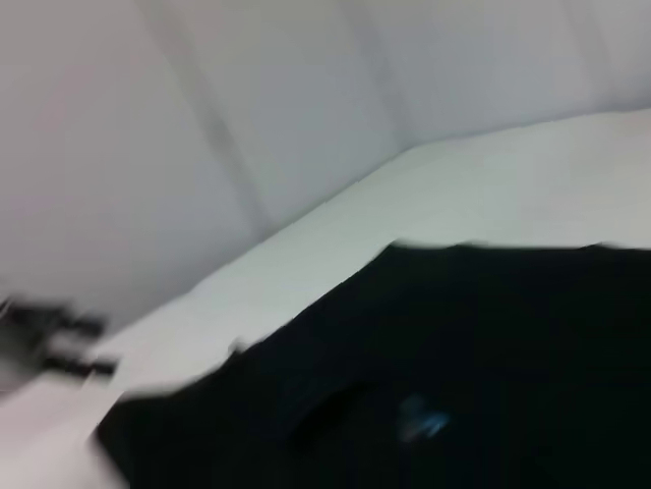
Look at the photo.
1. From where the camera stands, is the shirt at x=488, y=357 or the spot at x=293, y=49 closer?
I'd say the shirt at x=488, y=357.
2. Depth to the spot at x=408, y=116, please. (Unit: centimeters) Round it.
About 122 cm.
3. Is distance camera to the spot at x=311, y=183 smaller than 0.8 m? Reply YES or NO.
NO
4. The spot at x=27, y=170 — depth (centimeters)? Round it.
I'd estimate 82 cm.
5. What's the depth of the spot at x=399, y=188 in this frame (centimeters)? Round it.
About 101 cm from the camera.
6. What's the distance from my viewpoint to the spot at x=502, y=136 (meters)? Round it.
I'd say 1.10 m.
